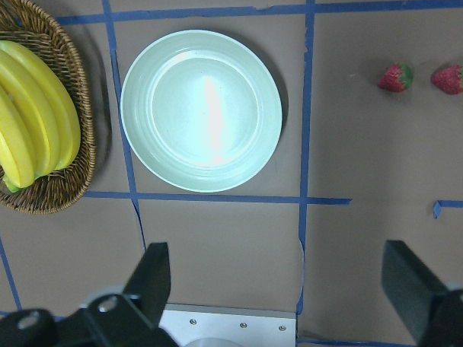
gap fingertips the plate seen at 202,111 (cm): 31.3
